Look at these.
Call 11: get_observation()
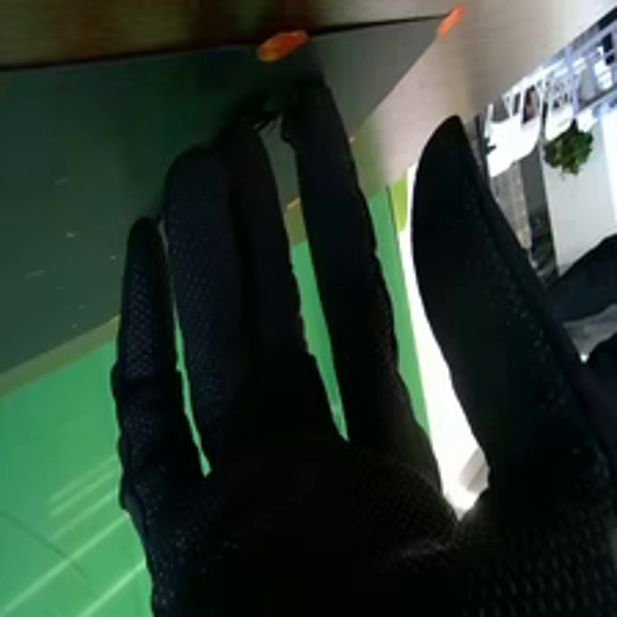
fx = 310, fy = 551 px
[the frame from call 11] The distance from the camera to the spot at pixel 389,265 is 113 cm.
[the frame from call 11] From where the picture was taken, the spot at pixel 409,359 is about 119 cm away.
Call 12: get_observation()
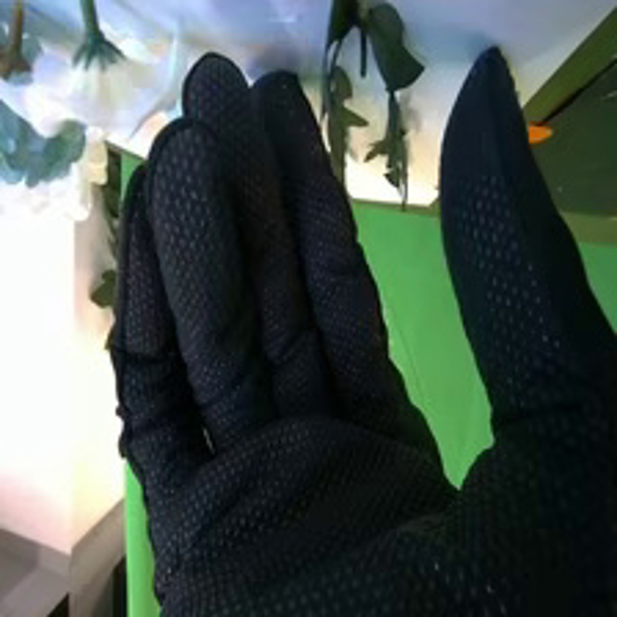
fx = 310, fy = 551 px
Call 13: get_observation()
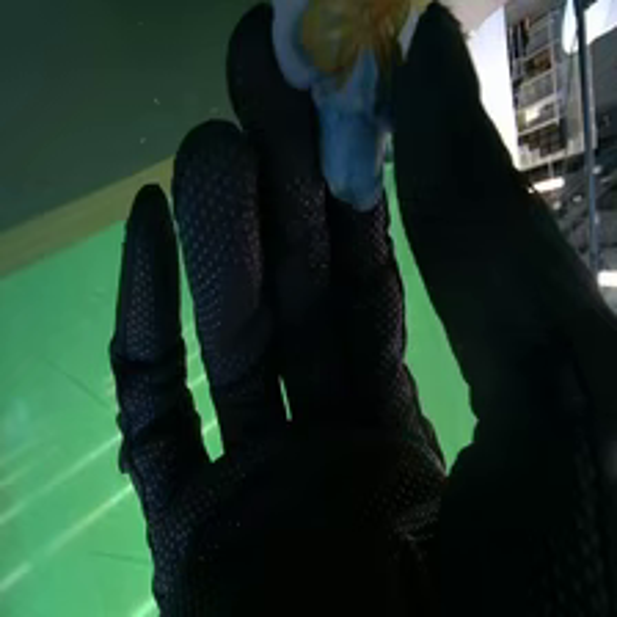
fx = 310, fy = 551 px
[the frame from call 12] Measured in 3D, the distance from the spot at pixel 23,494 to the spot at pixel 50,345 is 87 cm.
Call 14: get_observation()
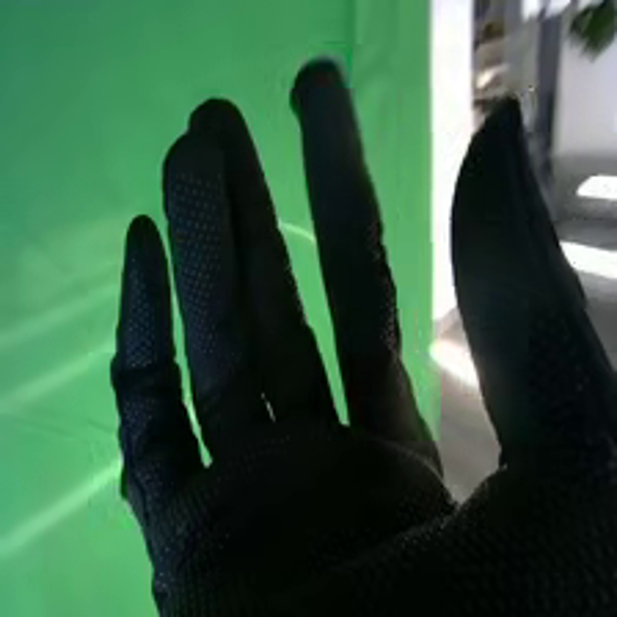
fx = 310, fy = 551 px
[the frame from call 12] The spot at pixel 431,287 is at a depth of 72 cm.
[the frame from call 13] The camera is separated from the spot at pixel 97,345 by 66 cm.
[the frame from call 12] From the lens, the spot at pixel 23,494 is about 290 cm away.
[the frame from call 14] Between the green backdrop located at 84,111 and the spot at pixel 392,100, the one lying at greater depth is the spot at pixel 392,100.
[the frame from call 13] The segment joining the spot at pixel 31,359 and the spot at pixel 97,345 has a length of 11 cm.
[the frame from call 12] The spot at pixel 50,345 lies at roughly 280 cm from the camera.
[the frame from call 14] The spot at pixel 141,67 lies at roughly 64 cm from the camera.
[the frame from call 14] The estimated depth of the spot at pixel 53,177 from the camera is 58 cm.
